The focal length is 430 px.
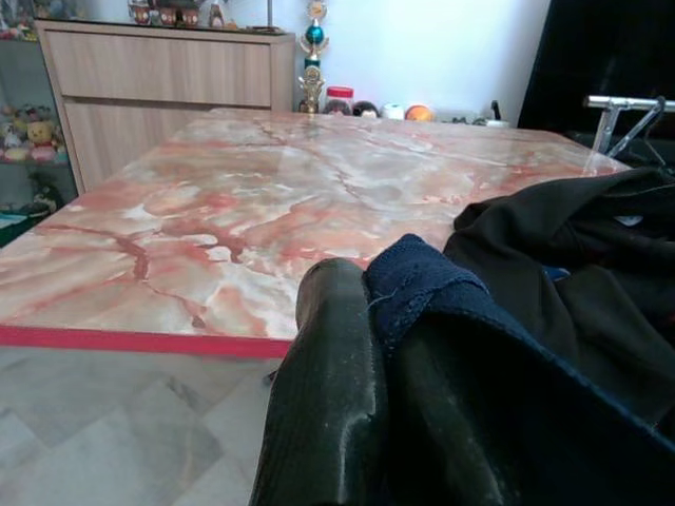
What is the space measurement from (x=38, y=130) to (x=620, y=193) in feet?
5.380

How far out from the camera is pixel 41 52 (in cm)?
100.9

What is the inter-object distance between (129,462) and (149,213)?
0.768 m

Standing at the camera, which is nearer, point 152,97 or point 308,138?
point 308,138

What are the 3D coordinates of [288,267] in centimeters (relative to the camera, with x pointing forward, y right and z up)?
(36.3, -4.4, -1.1)

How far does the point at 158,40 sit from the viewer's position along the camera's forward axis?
0.991 meters

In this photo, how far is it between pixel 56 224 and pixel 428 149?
593 millimetres

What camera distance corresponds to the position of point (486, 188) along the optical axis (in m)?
0.598

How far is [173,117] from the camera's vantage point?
108.0 cm

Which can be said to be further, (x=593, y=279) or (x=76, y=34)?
(x=76, y=34)

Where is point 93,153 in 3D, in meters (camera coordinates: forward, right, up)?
(1.131, -0.659, 0.270)

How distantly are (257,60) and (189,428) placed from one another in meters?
0.907

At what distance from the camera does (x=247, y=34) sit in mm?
990

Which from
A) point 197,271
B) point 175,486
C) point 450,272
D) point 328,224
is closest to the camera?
point 450,272

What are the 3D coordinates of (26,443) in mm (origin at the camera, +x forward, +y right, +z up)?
(970, -714, -431)

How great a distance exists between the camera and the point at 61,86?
1040 mm

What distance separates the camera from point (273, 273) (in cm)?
35.0

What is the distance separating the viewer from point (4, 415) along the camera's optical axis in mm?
1028

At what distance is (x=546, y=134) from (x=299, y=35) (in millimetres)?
903

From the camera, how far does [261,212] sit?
464 mm

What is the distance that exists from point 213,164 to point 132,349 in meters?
0.381

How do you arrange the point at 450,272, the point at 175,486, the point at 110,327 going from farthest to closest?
the point at 175,486, the point at 110,327, the point at 450,272

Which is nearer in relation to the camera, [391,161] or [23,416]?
[391,161]
